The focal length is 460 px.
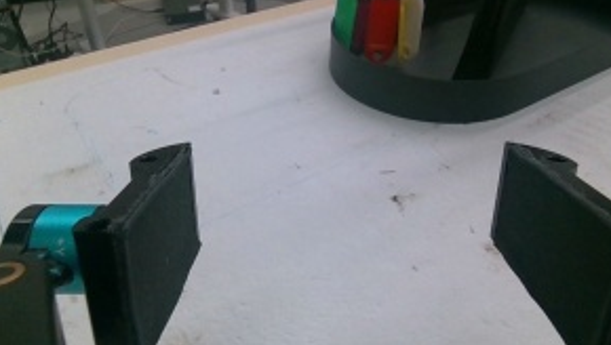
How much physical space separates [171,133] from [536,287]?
0.759 feet

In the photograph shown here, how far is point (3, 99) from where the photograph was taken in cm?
31.2

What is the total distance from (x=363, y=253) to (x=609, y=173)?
15.0cm

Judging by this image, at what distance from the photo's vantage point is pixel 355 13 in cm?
30.2

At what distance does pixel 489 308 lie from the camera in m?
0.181

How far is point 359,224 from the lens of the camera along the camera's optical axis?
0.714ft

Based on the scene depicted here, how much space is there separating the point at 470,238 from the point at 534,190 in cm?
12.4

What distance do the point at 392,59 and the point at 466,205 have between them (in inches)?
6.34

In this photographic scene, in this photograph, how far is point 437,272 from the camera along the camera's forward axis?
0.195 metres

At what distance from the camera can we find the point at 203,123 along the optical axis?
0.286m

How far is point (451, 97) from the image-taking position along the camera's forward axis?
27.1 centimetres

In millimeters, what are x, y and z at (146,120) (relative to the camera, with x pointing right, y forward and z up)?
(-101, 290, 33)

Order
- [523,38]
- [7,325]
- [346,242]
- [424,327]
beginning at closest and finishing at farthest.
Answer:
[7,325] < [424,327] < [346,242] < [523,38]

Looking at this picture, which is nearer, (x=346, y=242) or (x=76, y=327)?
(x=76, y=327)

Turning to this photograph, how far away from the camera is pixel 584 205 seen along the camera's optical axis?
0.254ft

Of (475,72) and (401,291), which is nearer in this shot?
(401,291)

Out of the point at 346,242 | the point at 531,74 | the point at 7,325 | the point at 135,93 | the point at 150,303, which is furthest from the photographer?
the point at 135,93

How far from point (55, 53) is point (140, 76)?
165.2 cm

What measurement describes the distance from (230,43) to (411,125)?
0.180 meters

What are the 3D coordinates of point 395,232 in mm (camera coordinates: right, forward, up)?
(42, 213, -28)

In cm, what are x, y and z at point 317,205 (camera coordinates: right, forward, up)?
(0.6, 22.7, -1.6)

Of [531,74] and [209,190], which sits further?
[531,74]

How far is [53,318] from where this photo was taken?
5.6cm
